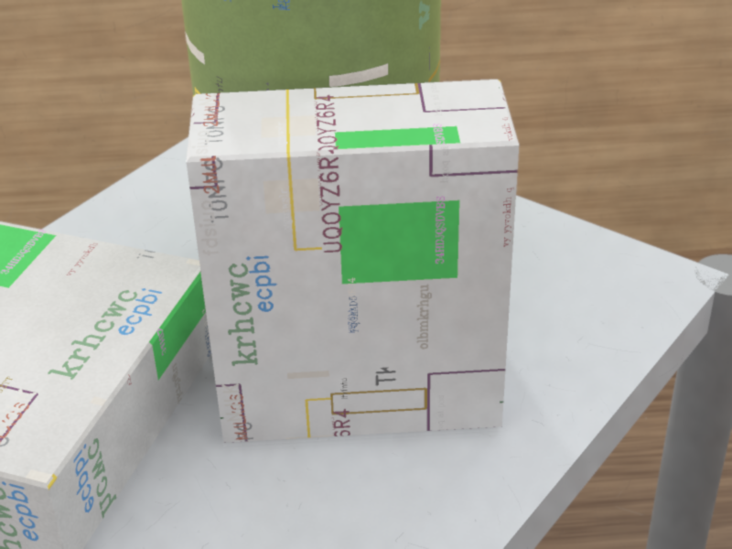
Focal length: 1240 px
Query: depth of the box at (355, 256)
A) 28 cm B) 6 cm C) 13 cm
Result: A
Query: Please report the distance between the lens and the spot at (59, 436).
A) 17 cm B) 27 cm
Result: B
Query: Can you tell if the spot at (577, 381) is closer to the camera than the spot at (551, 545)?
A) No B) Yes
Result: B
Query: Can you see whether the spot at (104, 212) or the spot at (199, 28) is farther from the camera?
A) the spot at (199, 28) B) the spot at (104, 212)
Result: B
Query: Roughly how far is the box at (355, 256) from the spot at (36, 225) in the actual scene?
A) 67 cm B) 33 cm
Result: A
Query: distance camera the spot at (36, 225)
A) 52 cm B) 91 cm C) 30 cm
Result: B
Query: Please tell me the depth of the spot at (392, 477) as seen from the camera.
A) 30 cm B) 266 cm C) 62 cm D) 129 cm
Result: A
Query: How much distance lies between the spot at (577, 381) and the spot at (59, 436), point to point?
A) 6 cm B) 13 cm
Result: B
